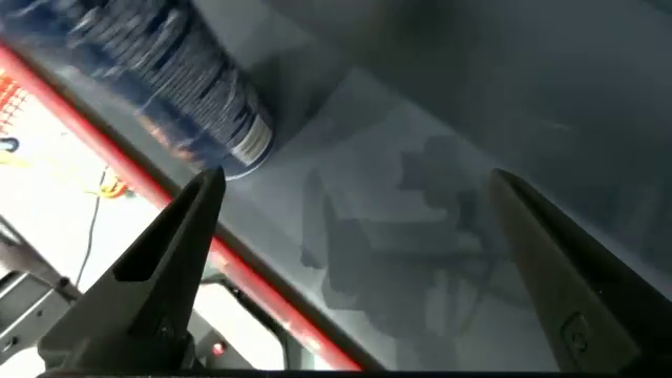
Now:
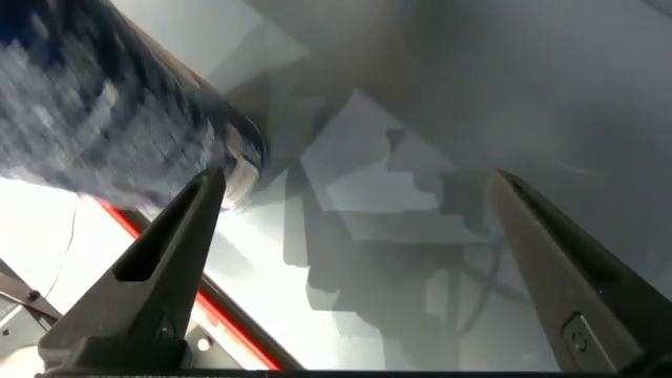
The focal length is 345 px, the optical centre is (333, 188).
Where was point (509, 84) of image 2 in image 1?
[490, 59]
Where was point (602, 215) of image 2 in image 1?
[577, 169]
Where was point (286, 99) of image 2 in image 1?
[294, 77]
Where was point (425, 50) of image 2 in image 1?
[416, 33]
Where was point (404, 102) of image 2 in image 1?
[398, 77]
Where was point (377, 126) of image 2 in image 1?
[374, 98]
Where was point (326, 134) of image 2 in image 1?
[329, 106]
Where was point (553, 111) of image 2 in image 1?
[530, 81]
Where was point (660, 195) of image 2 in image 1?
[628, 151]
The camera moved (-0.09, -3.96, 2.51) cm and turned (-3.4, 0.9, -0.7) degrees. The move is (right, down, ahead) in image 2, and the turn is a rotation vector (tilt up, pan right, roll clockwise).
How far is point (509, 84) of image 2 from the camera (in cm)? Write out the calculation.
Same point in image 1: (490, 59)
Lens distortion: small
Corrected for the turn = (490, 59) rotated by (3.4, -0.9, 0.7) degrees = (489, 38)
Disparity in y = 38 − 84 = -46 px
Pixels from centre = 38 − 188 = -150 px
Depth = (focal length × move down − pixels from centre × move ahead) / disparity = (345 × (-3.96) − (-150) × 2.51) / (-46) = (-1366.2 − (-376.5)) / (-46) = -989.7 / (-46) = 21.5 cm
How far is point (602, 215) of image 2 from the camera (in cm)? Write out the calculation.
Same point in image 1: (577, 169)
Lens distortion: small
Corrected for the turn = (577, 169) rotated by (3.4, -0.9, 0.7) degrees = (570, 152)
Disparity in y = 152 − 215 = -63 px
Pixels from centre = 152 − 188 = -36 px
Depth = (focal length × move down − pixels from centre × move ahead) / disparity = (345 × (-3.96) − (-36) × 2.51) / (-63) = (-1366.2 − (-90.36)) / (-63) = -1275.84 / (-63) = 20.3 cm
